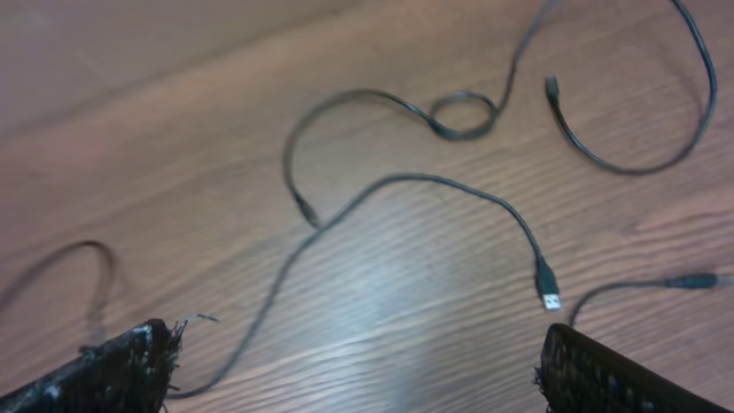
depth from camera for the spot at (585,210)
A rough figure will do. 37 cm or so.
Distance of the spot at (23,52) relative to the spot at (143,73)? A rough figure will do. That's roughly 11 cm.
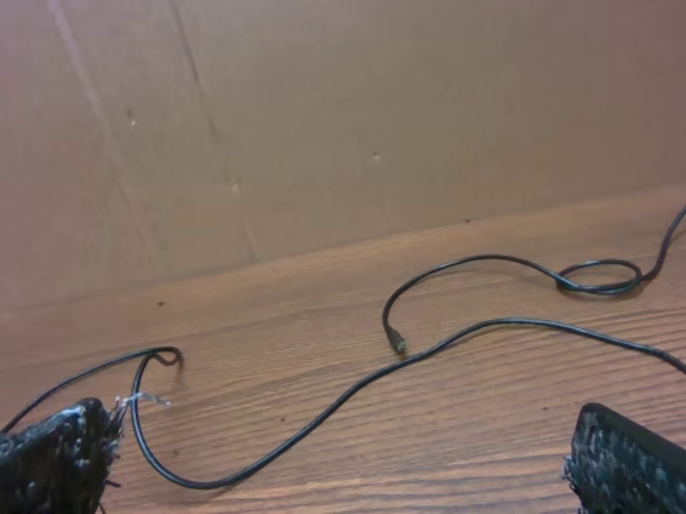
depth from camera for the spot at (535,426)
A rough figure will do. 30 cm or so.
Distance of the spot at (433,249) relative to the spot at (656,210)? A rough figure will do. That's roughly 26 cm.
